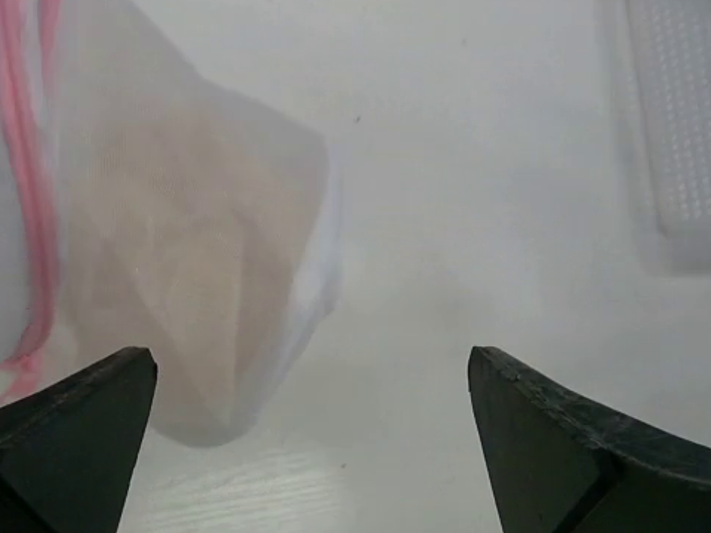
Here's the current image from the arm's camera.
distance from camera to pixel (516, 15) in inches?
21.1

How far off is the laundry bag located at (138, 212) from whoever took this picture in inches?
12.7

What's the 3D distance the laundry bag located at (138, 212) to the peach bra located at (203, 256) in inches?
1.8

